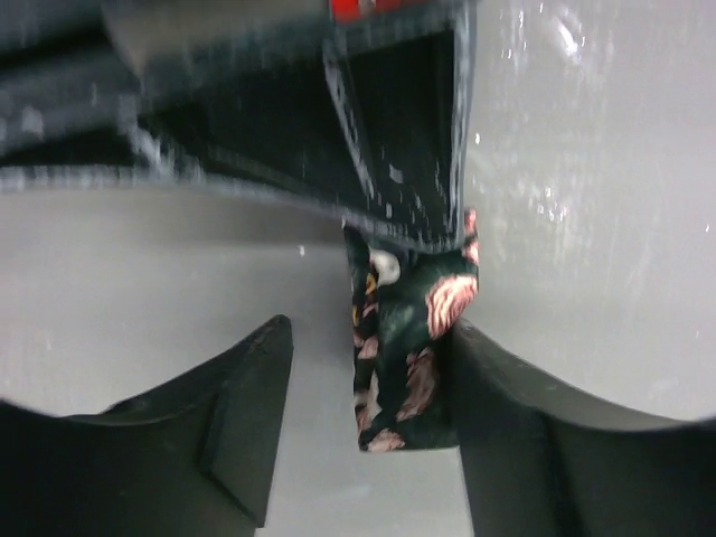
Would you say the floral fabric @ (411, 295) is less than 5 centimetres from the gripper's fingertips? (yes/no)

Yes.

